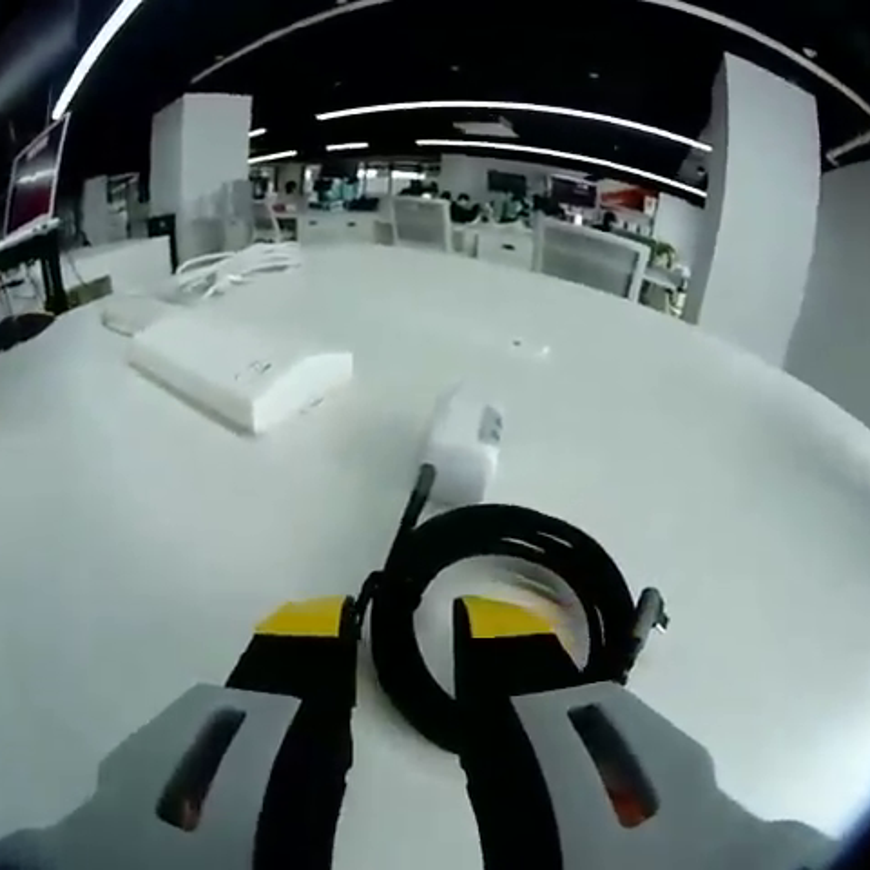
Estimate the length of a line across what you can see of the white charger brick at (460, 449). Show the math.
Physical span ≈ 3.2 cm
Edges: (427, 441), (497, 459)
Span in the image = √((497 - 427)² + (459 - 441)²) = 72 px
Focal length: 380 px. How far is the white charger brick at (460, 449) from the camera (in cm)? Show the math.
Depth = focal length · physical span / span in the image = 380 · 3.2 / 72 = 16.9 cm
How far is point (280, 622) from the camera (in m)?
0.09
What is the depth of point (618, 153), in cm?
330.0
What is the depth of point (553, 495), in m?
0.20
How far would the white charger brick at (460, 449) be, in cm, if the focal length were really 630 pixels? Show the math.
Depth = focal length · physical span / span in the image = 630 · 3.2 / 72 = 28.0 cm
